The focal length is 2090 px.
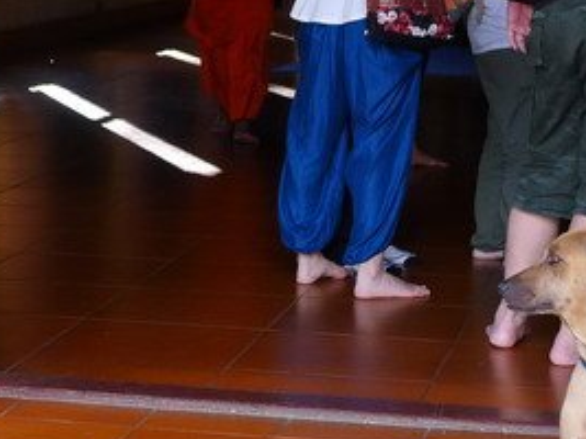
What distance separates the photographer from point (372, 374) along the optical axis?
243 inches

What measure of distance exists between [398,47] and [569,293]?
9.66 ft

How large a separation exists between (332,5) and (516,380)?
1587mm

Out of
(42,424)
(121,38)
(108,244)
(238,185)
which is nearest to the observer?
(42,424)

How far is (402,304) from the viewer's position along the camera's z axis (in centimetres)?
718

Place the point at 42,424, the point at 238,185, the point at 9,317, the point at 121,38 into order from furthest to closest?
the point at 121,38 → the point at 238,185 → the point at 9,317 → the point at 42,424

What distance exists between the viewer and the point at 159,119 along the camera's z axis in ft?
40.6

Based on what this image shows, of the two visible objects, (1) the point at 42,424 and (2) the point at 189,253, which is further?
(2) the point at 189,253

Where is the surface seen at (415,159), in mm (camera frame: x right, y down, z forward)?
(601, -295, 10313)

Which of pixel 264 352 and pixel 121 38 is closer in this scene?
pixel 264 352

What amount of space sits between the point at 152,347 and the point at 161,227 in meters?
2.21

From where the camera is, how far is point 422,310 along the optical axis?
23.2 ft

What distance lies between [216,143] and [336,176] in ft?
13.2

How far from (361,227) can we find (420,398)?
1.34 metres

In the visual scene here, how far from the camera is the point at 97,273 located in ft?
24.9

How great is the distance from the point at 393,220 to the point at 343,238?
4.08 ft

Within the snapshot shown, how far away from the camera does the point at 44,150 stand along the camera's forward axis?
10927mm

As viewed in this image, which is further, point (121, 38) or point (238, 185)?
point (121, 38)

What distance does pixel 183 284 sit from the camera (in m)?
7.44

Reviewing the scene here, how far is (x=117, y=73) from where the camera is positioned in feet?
50.5

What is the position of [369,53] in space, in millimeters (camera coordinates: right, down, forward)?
(254, -550, 7000)

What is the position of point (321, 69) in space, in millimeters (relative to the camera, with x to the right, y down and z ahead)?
(96, -509, 7135)

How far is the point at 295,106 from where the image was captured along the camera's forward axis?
7.37 m
